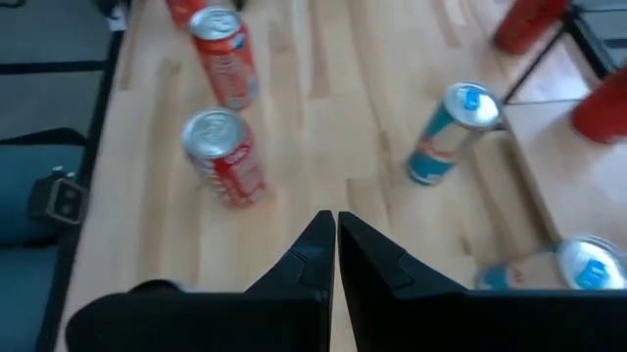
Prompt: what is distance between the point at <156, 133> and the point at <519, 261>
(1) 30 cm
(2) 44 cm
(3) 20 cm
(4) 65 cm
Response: 2

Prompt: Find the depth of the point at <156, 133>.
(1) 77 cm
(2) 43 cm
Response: 2

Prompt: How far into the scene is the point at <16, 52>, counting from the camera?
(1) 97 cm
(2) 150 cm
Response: 2

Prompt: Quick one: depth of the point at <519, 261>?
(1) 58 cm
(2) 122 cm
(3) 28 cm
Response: 3

